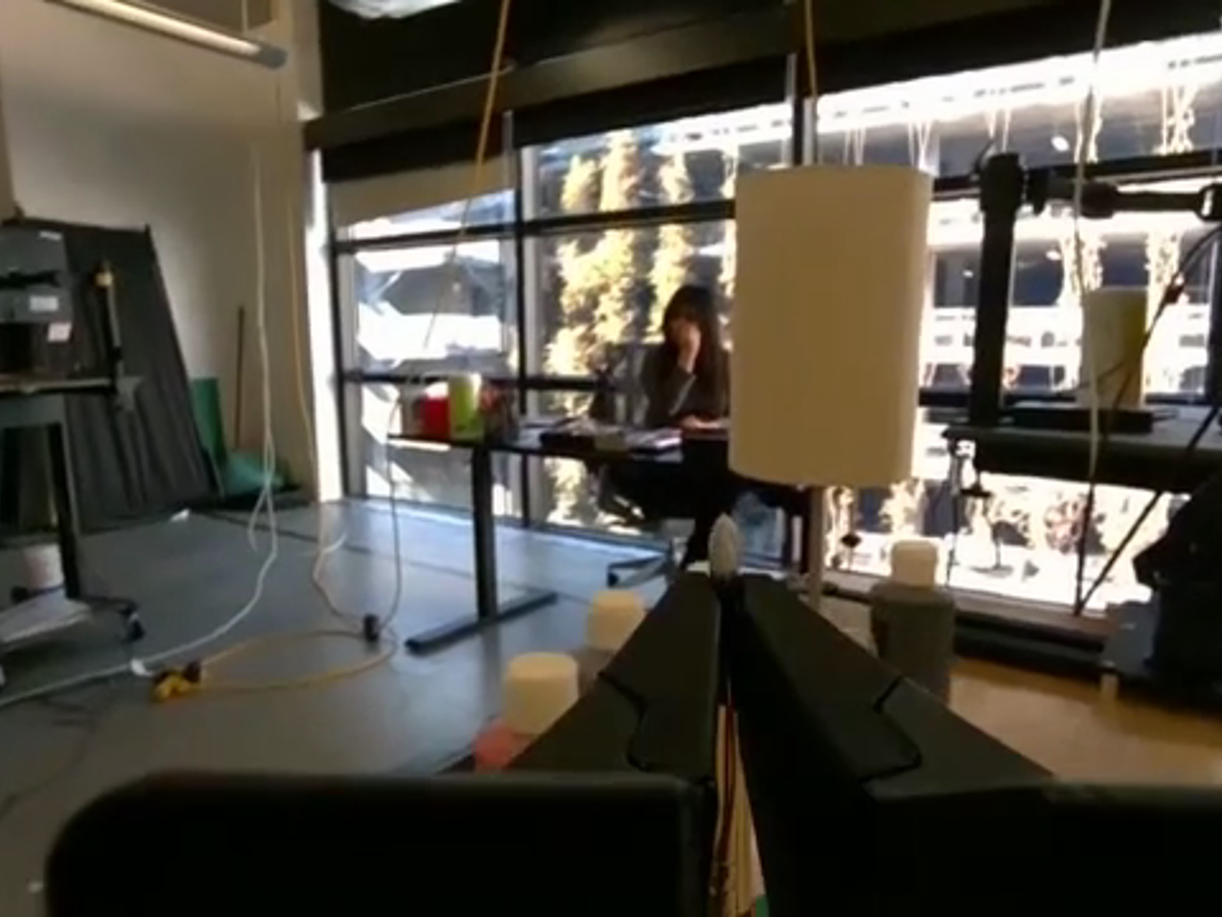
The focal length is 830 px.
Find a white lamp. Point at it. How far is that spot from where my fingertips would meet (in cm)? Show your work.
Where the fingertips would meet: pixel (718, 611), depth: about 11.0 cm
White lamp: pixel (828, 217), depth: about 61.7 cm
Forward = object depth - fingertip depth = 61.7 - 11.0 = 50.7 cm
Right of the fingertips: about 13.0 cm
Down from the fingertips: about -20.6 cm
Total distance = sqrt(forward^2 + right^2 + down^2) = sqrt(50.7^2 + 13.0^2 + (-20.6)^2) = 56.2 cm
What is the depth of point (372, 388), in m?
4.82
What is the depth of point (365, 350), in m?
4.83
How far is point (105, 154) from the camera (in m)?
4.17
